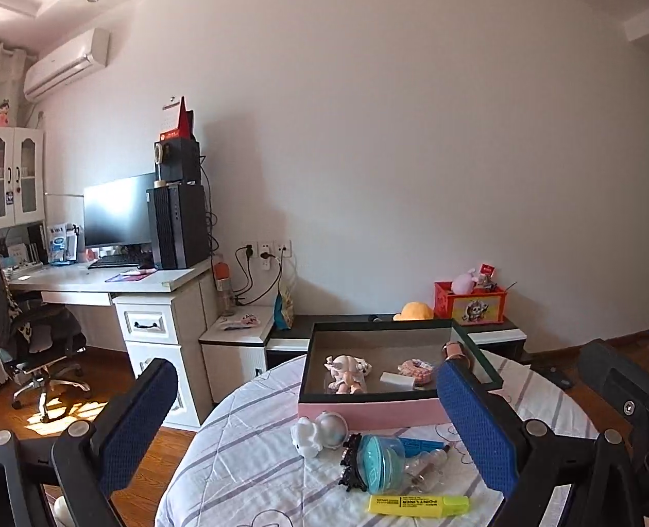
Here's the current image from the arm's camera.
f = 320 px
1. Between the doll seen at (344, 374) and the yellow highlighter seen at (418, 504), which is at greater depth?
The doll
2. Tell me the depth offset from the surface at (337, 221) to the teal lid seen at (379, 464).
Approximately -128 cm
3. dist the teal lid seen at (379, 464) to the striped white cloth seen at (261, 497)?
Approximately 13 cm
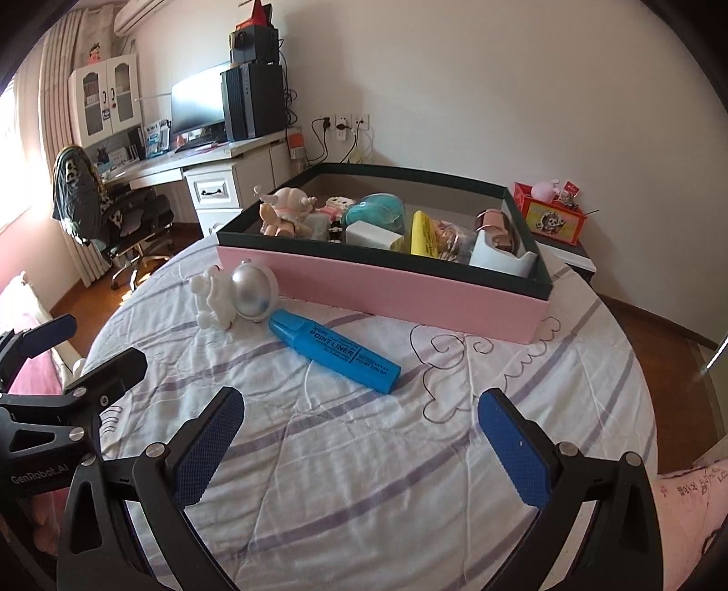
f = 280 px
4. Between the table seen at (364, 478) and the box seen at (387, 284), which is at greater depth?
The box
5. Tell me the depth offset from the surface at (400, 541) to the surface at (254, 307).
Approximately 10 cm
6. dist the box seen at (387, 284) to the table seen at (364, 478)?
Approximately 13 cm
